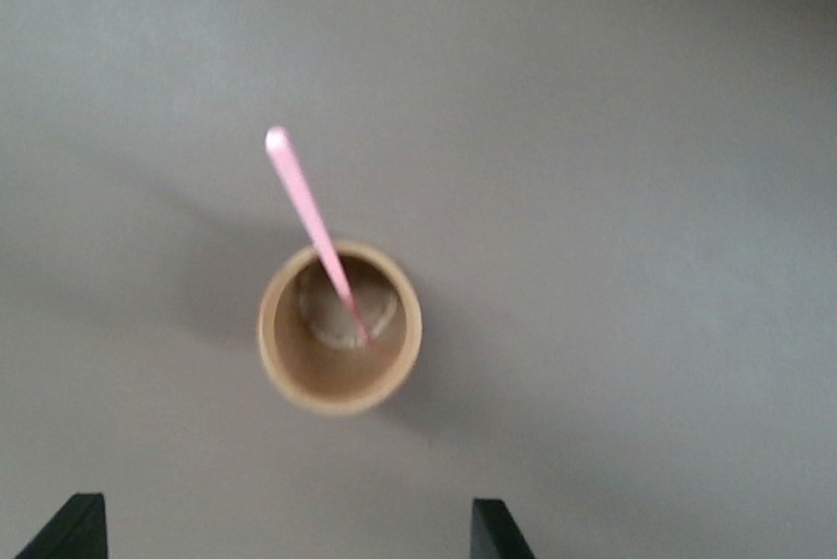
- Where is the cup left-right relative to the gripper fingers, and how far in millimetres? No need to be exact.
- right: 3 mm
- How far does the hand have to reach forward to get level with the cup in millimetres? No need to be exact.
- 216 mm
